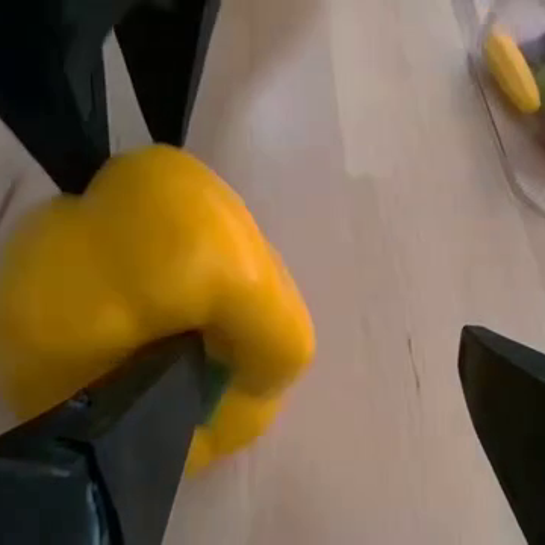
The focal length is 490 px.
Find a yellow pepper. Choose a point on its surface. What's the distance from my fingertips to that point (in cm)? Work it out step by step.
Where the fingertips would meet: at (325, 358), depth ~ 10.9 cm
Yellow pepper: at (141, 262), depth ~ 9.9 cm
Ahead = object depth - fingertip depth = 9.9 - 10.9 = -1.0 cm
Right of the fingertips ~ -3.8 cm
Down from the fingertips ~ -2.1 cm
Distance = sqrt(ahead**2 + right**2 + down**2) = sqrt((-1.0)**2 + (-3.8)**2 + (-2.1)**2) = 4.5 cm
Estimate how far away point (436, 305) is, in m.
0.21
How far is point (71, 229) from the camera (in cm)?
10.7
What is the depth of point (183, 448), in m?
0.09
